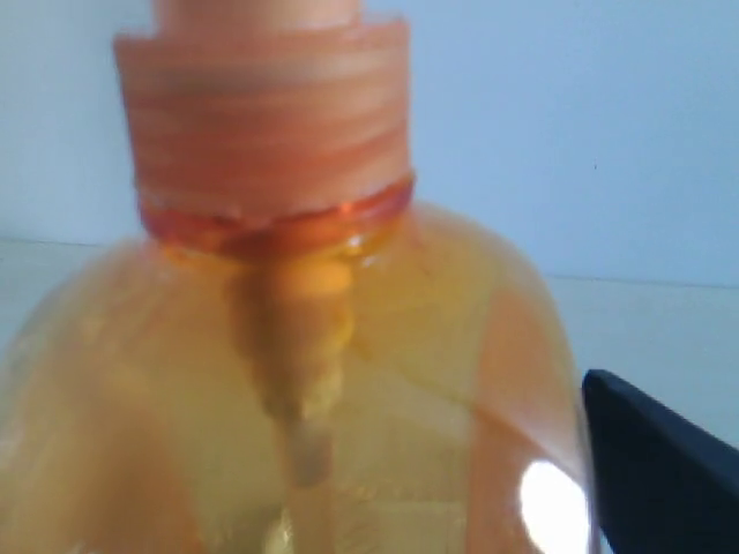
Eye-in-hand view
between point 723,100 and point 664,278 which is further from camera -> Point 664,278
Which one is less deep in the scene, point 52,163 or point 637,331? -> Point 637,331
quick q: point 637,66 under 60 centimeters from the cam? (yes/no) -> Yes
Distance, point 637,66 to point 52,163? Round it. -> 51 centimeters
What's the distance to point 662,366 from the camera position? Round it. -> 42 centimeters
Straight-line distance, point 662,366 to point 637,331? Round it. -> 4 centimeters
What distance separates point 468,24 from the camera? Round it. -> 44 centimeters
